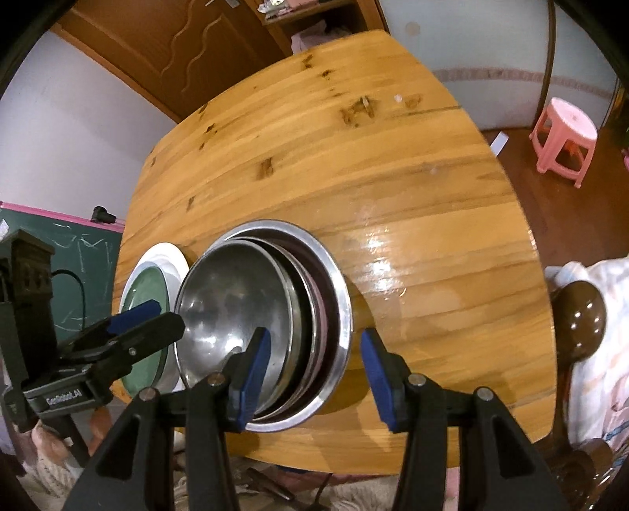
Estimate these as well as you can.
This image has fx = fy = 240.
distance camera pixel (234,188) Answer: 0.276 metres
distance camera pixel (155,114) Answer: 1.037 metres
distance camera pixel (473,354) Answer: 0.136 metres
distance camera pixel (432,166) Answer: 0.182 metres
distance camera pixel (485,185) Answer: 0.158 metres
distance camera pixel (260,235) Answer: 0.171 metres
